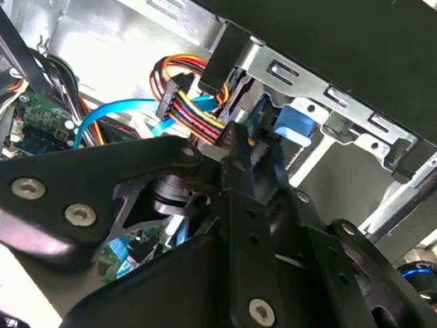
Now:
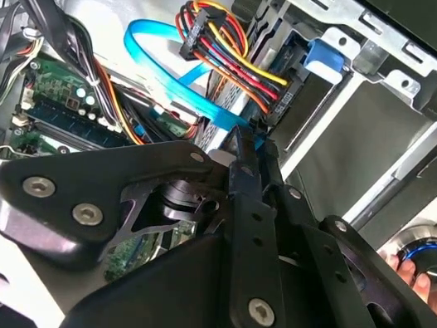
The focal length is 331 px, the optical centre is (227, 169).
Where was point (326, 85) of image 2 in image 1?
[297, 147]
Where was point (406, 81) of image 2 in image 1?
[376, 144]
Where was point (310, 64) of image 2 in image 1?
[280, 129]
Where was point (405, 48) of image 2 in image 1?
[371, 119]
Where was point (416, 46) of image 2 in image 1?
[381, 117]
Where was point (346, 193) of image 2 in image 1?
hidden
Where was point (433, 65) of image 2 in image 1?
[399, 134]
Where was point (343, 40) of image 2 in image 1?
[312, 107]
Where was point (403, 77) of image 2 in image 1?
[372, 140]
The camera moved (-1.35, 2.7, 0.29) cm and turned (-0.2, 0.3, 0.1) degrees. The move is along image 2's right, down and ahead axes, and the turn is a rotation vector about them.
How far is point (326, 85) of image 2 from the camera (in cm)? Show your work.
Same point in image 1: (297, 147)
Lens distortion: small
Without the rotation = (297, 147) rotated by (0.2, -0.3, -0.1) degrees = (295, 146)
Shift in y = 146 - 85 = 61 px
Pixels from centre = 146 - 169 = -23 px
Depth = (focal length * move down - pixels from centre * move ahead) / shift = (331 * 2.7 - (-23) * 0.29) / 61 = (893.7 - (-6.67)) / 61 = 900.37 / 61 = 14.8 cm
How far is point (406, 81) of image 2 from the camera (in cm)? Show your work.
Same point in image 1: (376, 144)
Lens distortion: small
Without the rotation = (376, 144) rotated by (0.2, -0.3, -0.1) degrees = (374, 143)
Shift in y = 143 - 81 = 62 px
Pixels from centre = 143 - 169 = -26 px
Depth = (focal length * move down - pixels from centre * move ahead) / shift = (331 * 2.7 - (-26) * 0.29) / 62 = (893.7 - (-7.54)) / 62 = 901.24 / 62 = 14.5 cm
